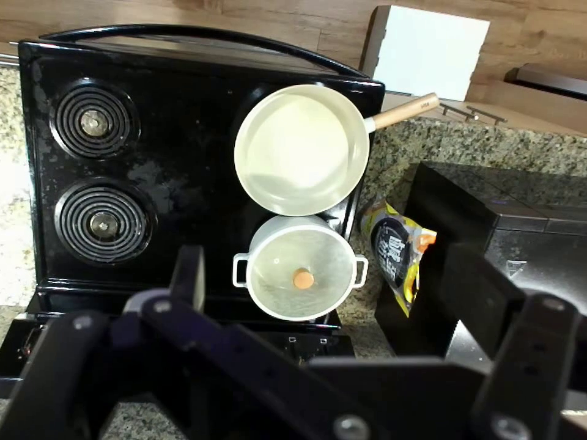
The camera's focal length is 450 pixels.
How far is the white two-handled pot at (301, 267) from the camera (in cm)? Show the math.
Actual size ~ 23.9 cm
Edges: (263, 310), (333, 231)
Size in pixels = sqrt((333 - 263)**2 + (310 - 231)**2) = 106 px
Distance from the camera = focal length * actual size / size in pixels = 450 * 23.9 / 106 = 101.5 cm
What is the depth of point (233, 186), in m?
1.040
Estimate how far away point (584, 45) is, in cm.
185.1
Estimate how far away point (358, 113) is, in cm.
92.7
